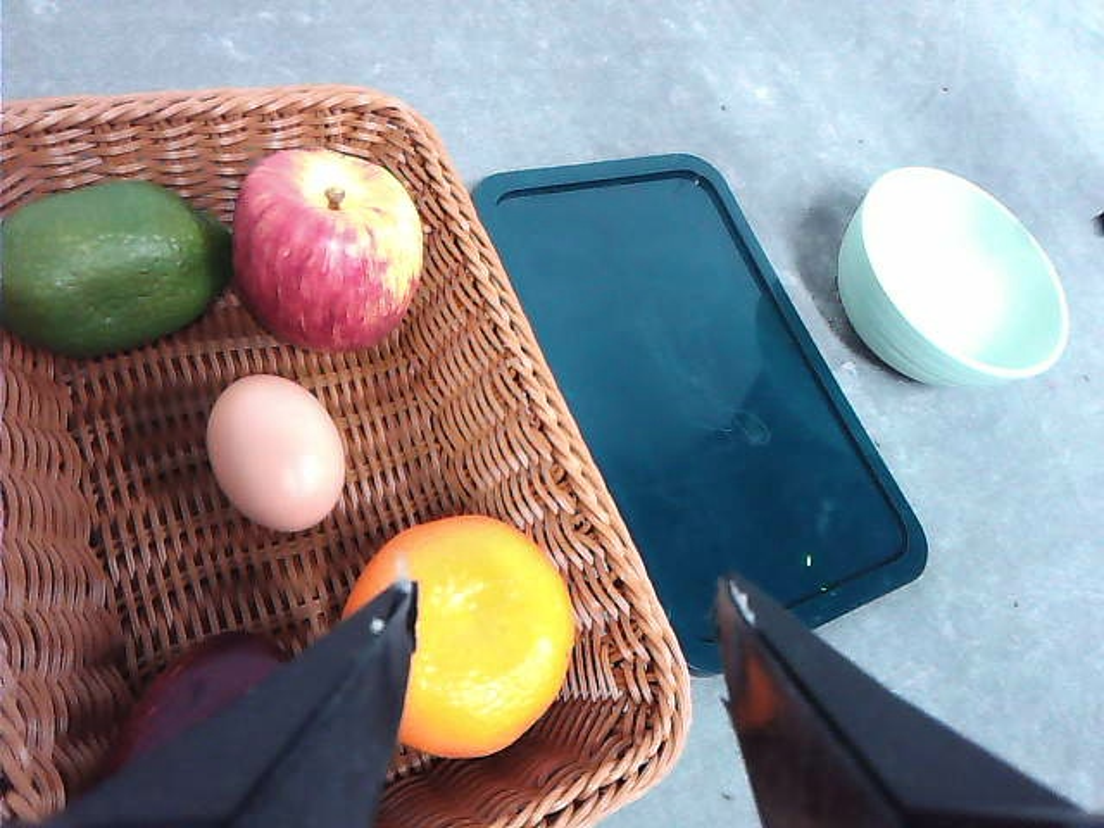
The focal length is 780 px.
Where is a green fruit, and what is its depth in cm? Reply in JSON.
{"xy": [112, 263], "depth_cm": 26.9}
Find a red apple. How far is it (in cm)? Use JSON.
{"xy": [328, 228], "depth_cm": 28.1}
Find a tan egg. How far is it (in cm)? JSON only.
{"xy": [273, 440], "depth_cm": 27.2}
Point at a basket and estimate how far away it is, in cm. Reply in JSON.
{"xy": [128, 561], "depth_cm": 27.5}
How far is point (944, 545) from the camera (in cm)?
41.9
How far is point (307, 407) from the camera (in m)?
0.286
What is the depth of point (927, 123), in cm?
59.5
